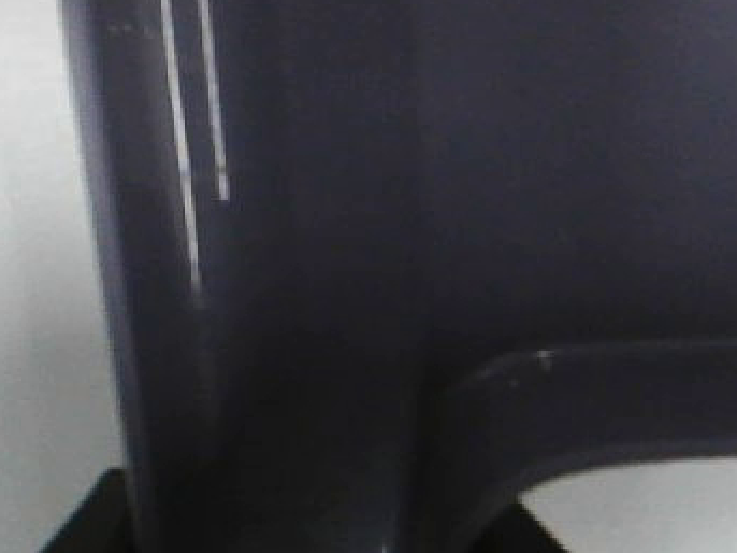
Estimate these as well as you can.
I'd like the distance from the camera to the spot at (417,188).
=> Around 12.6 centimeters
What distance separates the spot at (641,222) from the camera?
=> Around 12.8 centimeters
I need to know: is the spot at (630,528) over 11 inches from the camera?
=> No
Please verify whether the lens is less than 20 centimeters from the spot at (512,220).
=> Yes
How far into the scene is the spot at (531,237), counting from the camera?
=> Around 12.8 centimeters
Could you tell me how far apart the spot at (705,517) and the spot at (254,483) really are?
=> Around 6.2 centimeters
